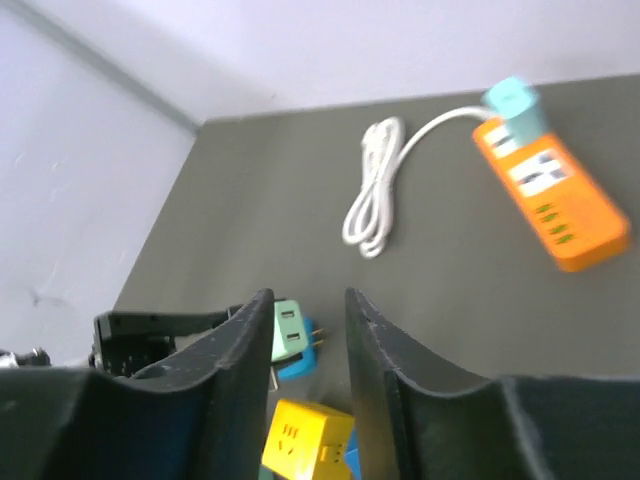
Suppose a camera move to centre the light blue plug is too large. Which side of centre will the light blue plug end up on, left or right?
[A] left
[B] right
[A]
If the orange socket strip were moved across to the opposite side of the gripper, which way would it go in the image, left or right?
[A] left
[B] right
[A]
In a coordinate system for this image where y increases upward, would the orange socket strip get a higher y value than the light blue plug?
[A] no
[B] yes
[A]
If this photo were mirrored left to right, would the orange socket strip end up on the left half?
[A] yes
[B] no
[A]
